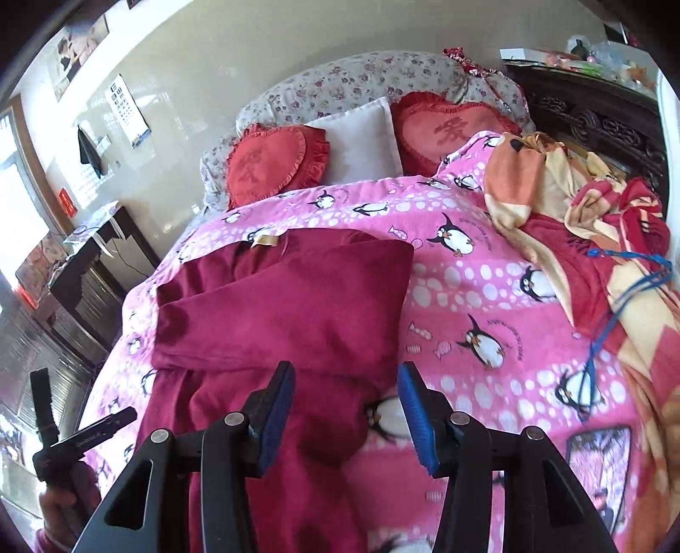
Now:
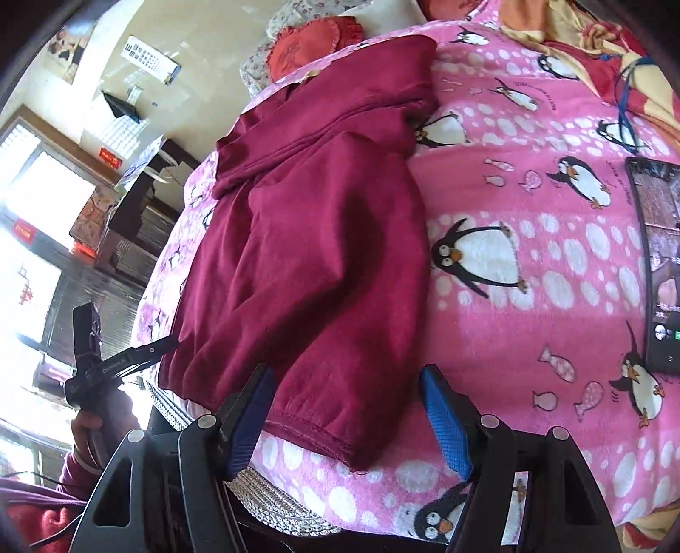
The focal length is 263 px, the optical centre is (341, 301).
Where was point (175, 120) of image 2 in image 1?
[133, 185]
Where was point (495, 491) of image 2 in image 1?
on the gripper
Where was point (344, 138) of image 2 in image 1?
[300, 459]
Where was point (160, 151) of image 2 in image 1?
[111, 219]
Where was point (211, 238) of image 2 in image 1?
[153, 425]
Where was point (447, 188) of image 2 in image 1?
[391, 502]
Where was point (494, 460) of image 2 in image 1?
on the gripper
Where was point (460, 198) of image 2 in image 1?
[400, 514]
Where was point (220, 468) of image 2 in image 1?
on the gripper
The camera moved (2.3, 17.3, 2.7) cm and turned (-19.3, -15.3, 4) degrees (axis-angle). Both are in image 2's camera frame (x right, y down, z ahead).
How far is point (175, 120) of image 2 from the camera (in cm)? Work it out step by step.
Match in image 1: (133, 185)
Lens distortion: too large to triangulate
Depth by eye ≈ 121.7 cm
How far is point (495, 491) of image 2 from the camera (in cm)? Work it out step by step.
Match in image 1: it moves with the camera, so can't triangulate
Depth by eye ≈ 4.3 cm
